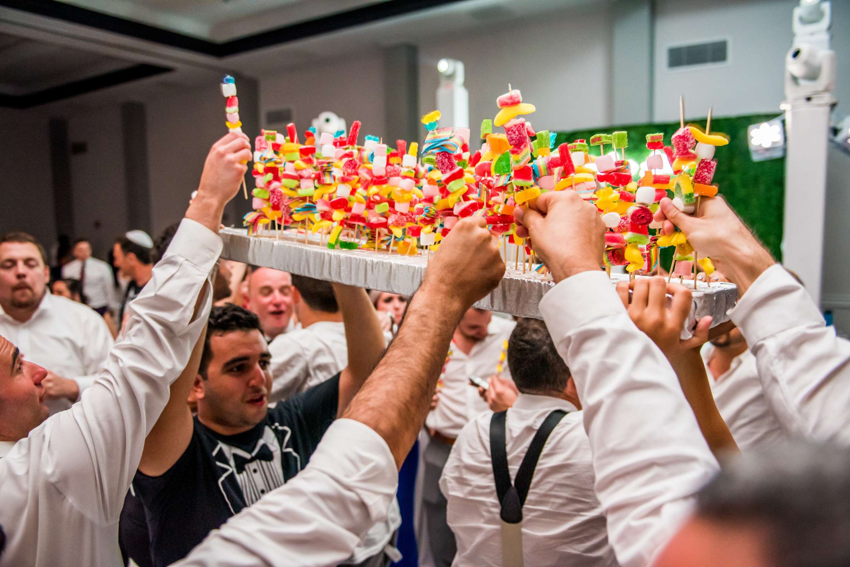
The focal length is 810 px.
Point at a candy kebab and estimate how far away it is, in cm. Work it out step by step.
Position in the image: (232, 112)
Endpoints: (226, 75), (245, 198)
Span in pixels = √((245 - 226)² + (198 - 75)²) = 124 px
Actual span ≈ 21.0 cm
Depth = focal length × actual span / span in pixels = 810 × 21.0 / 124 = 137.2 cm
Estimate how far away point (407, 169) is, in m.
1.407
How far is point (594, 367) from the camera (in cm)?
85.7
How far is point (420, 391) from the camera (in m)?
0.909
